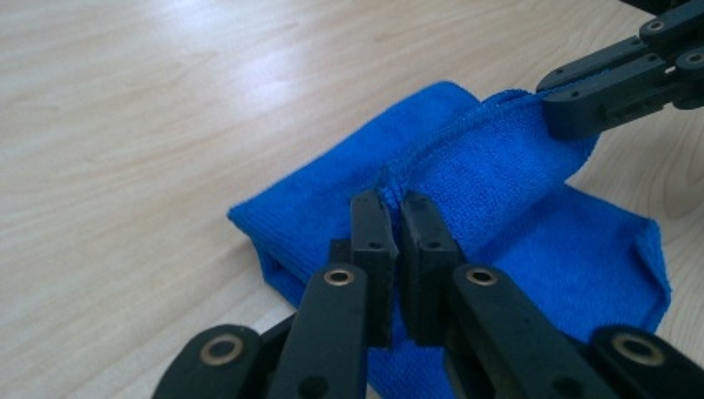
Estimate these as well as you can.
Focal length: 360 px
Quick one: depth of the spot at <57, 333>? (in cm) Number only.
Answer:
13.5
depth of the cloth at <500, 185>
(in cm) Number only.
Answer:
11.7
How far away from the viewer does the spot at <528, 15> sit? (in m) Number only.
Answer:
0.335
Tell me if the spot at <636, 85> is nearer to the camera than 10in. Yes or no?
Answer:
yes
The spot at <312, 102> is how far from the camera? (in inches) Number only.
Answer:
9.0
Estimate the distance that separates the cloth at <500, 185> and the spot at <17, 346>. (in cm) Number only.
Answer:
18.1
